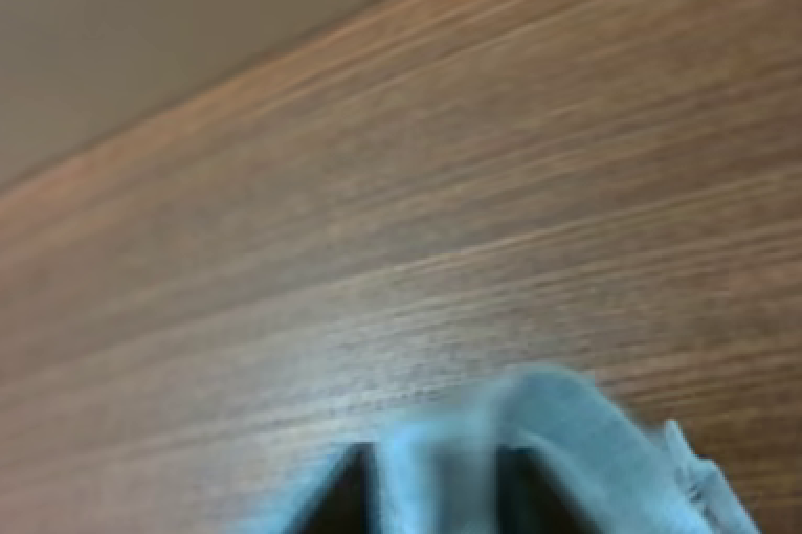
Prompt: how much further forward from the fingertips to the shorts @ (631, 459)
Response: 5 cm.

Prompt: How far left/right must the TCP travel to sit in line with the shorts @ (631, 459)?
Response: Right 4 cm.

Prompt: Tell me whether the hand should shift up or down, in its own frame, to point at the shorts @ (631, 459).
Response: Down.

